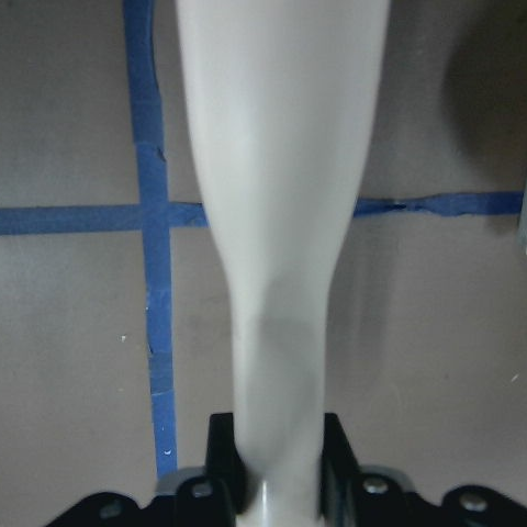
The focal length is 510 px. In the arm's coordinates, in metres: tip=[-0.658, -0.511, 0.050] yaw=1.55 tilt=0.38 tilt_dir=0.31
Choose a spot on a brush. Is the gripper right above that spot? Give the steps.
Brush: pixel (279, 221)
Going straight down, the gripper lands at: (243, 335)
Error right in the image ≈ 0.000 m
Error up in the image ≈ 0.078 m
Image right, in the arm's axes = (cos(yaw), sin(yaw)) = (cos(1.55), sin(1.55)) = (0.021, 1.000)
Image up, in the arm's axes = (-sin(yaw), cos(yaw)) = (-1.000, 0.021)
Move = error right × image right + error up × image up = 0.000 × (0.021, 1.000) + 0.078 × (-1.000, 0.021) = (-0.078, 0.002) m
New position = tip + move = (-0.658, -0.511) + (-0.078, 0.002) = (-0.736, -0.509) m
Length of the move = √((-0.078)² + 0.002²) = 0.078 m
Lined up (within 0.02 m)? 0.078 ≥ 0.02, so no
